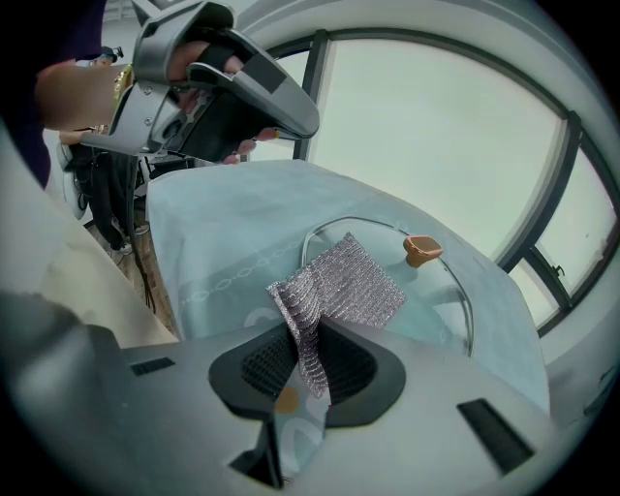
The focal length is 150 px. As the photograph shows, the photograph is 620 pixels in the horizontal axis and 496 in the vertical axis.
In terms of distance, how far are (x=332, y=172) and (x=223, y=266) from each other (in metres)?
0.67

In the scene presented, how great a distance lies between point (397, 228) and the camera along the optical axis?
0.33 meters

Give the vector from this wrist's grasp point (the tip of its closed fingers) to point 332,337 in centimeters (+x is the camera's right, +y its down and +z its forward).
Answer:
(2.2, 0.5, -2.4)

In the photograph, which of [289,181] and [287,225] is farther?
[289,181]

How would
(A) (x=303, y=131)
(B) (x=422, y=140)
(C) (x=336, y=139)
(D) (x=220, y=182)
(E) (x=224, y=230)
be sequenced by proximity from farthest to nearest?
1. (C) (x=336, y=139)
2. (B) (x=422, y=140)
3. (D) (x=220, y=182)
4. (E) (x=224, y=230)
5. (A) (x=303, y=131)

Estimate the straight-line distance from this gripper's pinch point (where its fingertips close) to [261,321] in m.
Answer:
0.04

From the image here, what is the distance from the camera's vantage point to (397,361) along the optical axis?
4.6 centimetres

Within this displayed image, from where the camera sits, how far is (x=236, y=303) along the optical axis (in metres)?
0.13

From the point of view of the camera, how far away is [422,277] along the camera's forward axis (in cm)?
21.1

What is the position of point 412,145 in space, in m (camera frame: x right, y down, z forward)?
(0.621, -0.604, 0.665)

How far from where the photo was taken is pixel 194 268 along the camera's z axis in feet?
0.48

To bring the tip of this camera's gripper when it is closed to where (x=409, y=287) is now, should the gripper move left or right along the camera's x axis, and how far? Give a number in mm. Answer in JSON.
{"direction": "right", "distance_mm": 157}

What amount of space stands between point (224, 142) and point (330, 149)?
45.79 inches

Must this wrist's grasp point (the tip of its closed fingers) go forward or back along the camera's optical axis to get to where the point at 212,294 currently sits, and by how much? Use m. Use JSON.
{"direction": "forward", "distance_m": 0.025}

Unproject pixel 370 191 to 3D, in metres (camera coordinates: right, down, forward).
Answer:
(0.248, -0.221, 0.540)

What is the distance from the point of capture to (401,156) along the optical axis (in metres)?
0.73

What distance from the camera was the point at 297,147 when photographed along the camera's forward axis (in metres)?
1.07

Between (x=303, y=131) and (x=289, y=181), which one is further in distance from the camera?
(x=289, y=181)

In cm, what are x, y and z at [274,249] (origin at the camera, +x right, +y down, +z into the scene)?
(-4.7, 0.4, 19.9)

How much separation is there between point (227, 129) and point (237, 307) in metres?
0.16

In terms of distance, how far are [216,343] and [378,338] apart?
0.08 meters

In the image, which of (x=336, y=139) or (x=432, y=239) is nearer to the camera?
(x=432, y=239)

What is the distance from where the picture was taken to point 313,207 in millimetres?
322

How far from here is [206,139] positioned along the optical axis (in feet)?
0.29

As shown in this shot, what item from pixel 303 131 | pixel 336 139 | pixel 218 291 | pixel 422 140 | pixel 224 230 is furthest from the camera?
pixel 336 139

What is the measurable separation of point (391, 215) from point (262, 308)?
0.41m

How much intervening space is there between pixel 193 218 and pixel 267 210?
13.9 cm
